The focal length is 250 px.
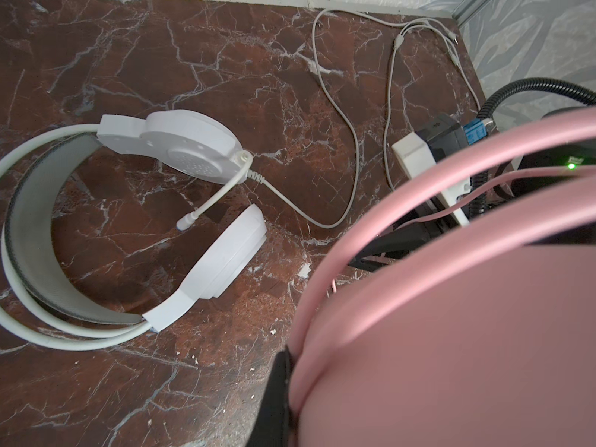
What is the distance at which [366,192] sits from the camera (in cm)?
39.0

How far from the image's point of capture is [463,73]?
55.8 centimetres

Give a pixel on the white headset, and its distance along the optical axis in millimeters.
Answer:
(32, 224), 204 millimeters

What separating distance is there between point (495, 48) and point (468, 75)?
0.127 meters

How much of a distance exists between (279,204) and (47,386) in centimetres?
27.2

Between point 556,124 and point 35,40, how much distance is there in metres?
0.411

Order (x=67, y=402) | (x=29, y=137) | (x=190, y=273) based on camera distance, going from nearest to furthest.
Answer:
(x=190, y=273)
(x=67, y=402)
(x=29, y=137)

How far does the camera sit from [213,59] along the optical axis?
1.076 feet

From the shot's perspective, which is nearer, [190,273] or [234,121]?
[190,273]

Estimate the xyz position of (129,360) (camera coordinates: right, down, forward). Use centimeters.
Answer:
(-16.1, 12.2, 23.6)

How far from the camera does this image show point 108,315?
0.209 metres

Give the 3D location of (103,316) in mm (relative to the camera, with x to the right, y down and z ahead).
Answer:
(-161, 72, 204)

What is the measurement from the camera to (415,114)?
0.470 meters

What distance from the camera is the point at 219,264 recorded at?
0.634 ft

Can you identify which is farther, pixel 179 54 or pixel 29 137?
pixel 179 54

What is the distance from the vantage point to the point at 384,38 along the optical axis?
0.475 m

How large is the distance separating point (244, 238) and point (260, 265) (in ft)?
0.355

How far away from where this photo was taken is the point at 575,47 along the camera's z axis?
0.501 m
